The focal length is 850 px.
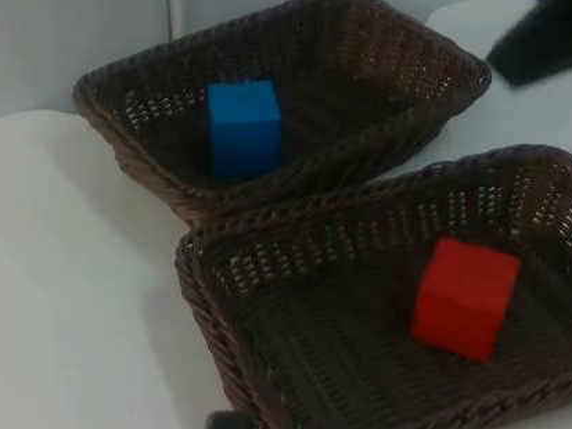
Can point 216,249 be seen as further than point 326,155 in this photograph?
No

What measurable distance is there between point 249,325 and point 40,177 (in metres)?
0.234

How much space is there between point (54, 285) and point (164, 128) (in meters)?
0.172

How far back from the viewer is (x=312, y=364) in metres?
0.523

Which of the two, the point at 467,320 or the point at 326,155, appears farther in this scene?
the point at 326,155

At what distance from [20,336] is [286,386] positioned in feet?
0.590

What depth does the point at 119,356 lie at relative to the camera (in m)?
0.540

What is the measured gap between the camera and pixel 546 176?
0.605 metres

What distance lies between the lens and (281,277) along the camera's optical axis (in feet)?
1.866

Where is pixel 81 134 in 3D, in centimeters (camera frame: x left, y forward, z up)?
(17.3, 71.2, 6.7)

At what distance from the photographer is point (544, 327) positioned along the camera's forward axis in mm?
556

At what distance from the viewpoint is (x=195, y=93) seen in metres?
0.704

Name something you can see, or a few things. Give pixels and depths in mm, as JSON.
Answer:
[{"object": "blue cube", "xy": [244, 128], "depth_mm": 618}, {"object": "red cube", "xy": [466, 298], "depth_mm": 505}]

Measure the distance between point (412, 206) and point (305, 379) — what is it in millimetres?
148

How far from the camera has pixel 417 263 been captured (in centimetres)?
59.5

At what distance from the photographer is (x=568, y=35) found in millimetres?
366

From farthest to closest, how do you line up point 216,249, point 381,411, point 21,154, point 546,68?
point 21,154, point 216,249, point 381,411, point 546,68

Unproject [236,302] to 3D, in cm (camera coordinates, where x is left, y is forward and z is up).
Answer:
(3.2, 55.0, -5.7)
